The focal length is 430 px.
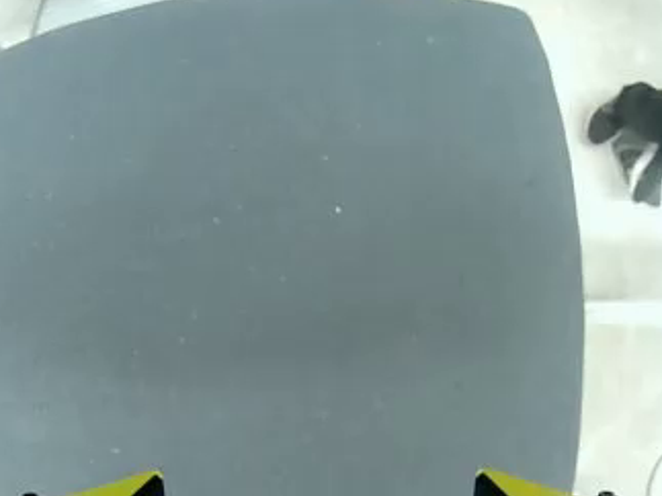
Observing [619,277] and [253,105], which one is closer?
[253,105]

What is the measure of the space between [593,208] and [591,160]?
167 mm

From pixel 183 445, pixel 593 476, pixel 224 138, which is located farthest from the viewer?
pixel 593 476

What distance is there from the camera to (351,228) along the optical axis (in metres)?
0.338

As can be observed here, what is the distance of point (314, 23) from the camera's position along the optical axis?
0.368 meters

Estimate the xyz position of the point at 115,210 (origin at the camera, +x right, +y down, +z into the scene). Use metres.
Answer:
(-0.180, -0.037, 0.336)

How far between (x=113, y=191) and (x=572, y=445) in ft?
1.514

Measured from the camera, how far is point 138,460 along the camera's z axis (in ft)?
0.994

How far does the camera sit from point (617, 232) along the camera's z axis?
3.958ft

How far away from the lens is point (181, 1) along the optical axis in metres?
0.371

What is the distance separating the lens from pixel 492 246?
0.340m

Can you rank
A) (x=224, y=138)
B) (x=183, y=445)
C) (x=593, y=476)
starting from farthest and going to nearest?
(x=593, y=476) > (x=224, y=138) > (x=183, y=445)

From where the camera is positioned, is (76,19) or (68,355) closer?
(68,355)

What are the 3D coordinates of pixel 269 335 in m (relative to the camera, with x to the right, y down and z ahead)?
(-0.047, 0.066, 0.323)

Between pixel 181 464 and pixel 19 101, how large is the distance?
397 mm

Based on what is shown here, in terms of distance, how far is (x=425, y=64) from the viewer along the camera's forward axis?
36.4 centimetres

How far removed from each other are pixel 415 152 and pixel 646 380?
135.7cm

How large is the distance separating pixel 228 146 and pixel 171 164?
0.166 ft

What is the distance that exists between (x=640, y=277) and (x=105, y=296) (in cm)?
149.3

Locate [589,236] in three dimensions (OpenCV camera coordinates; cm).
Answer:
(81.1, -6.4, 120.0)

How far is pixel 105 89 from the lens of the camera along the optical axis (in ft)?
1.161

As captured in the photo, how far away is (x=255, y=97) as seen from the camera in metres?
0.354
